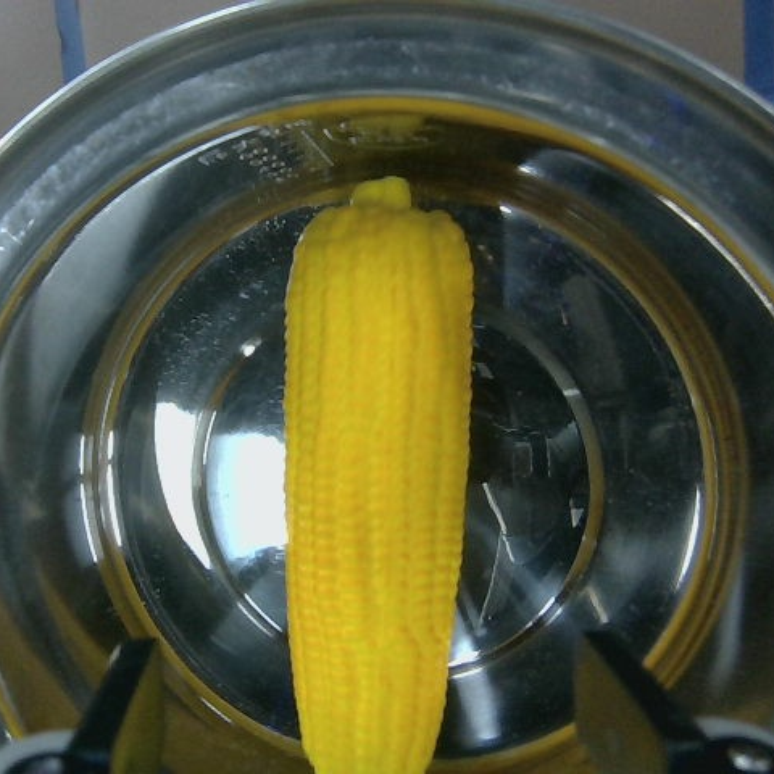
Current distance from fingertips to the corn at pixel column 379, row 286? Reply in plain English.
Answer:
8.6 cm in a straight line.
